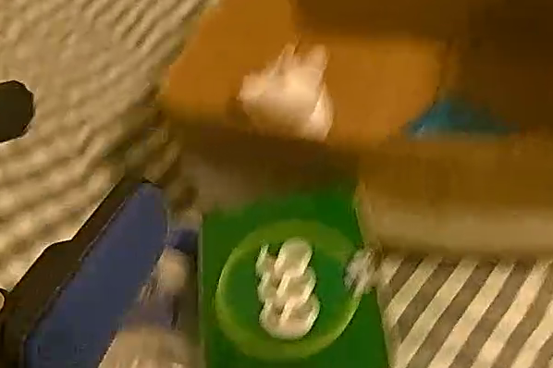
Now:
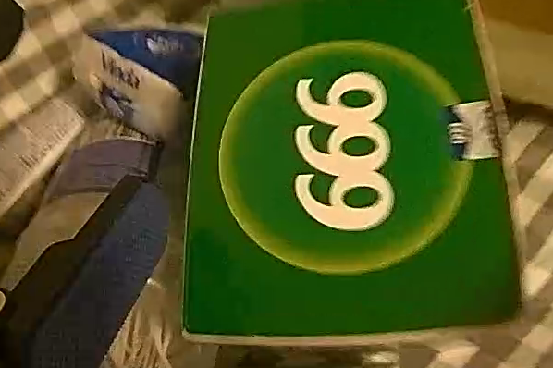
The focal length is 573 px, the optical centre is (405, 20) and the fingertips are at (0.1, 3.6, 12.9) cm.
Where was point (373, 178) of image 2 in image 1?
[306, 303]
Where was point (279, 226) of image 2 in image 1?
[254, 335]
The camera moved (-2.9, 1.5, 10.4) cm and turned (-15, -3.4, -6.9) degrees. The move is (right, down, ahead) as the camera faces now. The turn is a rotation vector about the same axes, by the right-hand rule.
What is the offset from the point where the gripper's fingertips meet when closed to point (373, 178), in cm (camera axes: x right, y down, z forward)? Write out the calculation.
In image 1: (306, 303)
Lens distortion: too large to triangulate
Estimated depth ≈ 12.6 cm
Right of the camera = (x - centre x) · depth / focal length = (373 - 405) · 12.6 / 573 = -0.7 cm
Down from the camera = (y - centre y) · depth / focal length = (178 - 20) · 12.6 / 573 = 3.5 cm
From the fingertips = (right, down, depth) - fingertips = (-0.7, 3.5, 12.6) - (0.1, 3.6, 12.9) = (-0.8, -0.1, -0.3) cm
Between the fingers? yes
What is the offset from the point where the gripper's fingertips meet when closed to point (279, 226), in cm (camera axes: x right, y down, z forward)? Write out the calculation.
In image 1: (254, 335)
Lens distortion: too large to triangulate
Estimated depth ≈ 11.9 cm
Right of the camera ≈ -2.8 cm
Down from the camera ≈ 4.6 cm
From the fingertips = (right, down, depth) - fingertips = (-2.8, 4.6, 11.9) - (0.1, 3.6, 12.9) = (-2.9, 1.0, -1.0) cm
Between the fingers? maybe
